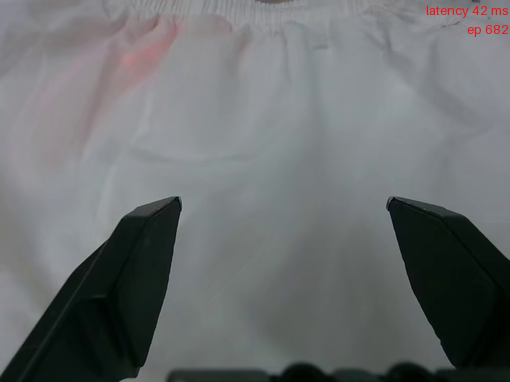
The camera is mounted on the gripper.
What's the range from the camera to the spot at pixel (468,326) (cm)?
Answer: 6.6
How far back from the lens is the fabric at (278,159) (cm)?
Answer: 14.5
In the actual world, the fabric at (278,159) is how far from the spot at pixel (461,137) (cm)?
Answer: 8.4
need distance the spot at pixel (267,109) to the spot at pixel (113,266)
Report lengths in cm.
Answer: 11.6
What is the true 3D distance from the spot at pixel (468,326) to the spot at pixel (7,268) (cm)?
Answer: 15.6
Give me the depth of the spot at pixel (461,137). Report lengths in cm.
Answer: 14.1
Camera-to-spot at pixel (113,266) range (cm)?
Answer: 6.3
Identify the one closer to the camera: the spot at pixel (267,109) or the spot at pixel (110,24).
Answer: spot at pixel (267,109)
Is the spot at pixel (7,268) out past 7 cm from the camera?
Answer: yes
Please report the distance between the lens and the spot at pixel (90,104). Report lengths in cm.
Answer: 16.4
